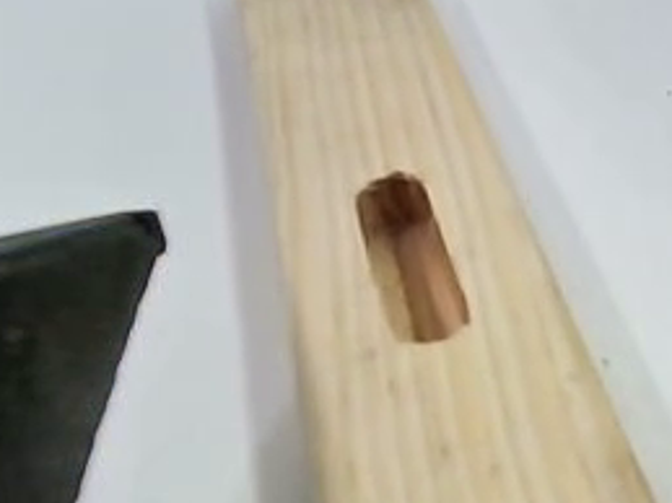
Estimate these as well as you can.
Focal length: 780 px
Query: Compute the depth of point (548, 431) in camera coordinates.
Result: It's about 9.3 centimetres away.
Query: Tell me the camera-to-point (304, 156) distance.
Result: 13.7 centimetres from the camera.
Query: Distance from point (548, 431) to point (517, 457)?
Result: About 0.5 centimetres.
